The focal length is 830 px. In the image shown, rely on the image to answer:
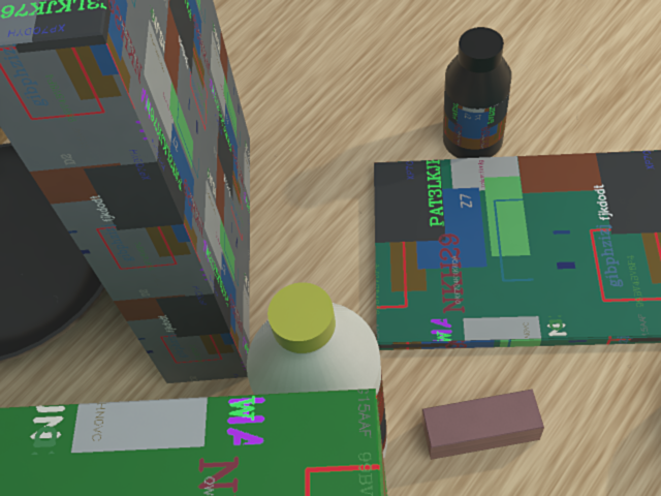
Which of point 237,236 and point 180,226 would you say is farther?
point 237,236

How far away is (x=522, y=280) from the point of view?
563 millimetres

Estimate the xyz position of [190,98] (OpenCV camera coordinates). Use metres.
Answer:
(-0.074, -0.079, 0.442)

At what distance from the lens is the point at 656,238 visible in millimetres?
571

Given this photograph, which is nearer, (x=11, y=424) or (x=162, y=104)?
(x=11, y=424)

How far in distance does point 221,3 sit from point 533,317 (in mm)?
406

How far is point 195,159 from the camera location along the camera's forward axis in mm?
441

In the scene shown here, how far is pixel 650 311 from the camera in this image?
543mm

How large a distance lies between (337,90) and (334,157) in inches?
2.73

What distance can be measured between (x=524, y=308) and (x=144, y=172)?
291mm

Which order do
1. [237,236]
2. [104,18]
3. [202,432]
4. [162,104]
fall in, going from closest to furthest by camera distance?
[104,18], [202,432], [162,104], [237,236]

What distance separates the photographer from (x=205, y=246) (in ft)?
1.460

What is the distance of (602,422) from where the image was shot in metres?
0.517

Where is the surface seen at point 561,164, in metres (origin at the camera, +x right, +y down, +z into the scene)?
(0.169, -0.061, 0.611)

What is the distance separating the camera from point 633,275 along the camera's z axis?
1.830 feet

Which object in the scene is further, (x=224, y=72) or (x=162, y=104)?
(x=224, y=72)

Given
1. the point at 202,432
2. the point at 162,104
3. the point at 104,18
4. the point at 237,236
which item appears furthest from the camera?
the point at 237,236

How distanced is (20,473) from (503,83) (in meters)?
0.399

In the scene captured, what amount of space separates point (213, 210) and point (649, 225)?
30.4 cm

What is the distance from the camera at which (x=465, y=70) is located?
568 mm

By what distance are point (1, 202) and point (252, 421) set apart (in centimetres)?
39.1

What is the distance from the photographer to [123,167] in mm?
361

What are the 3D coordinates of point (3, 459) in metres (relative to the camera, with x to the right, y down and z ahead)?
(-0.130, 0.084, 0.331)
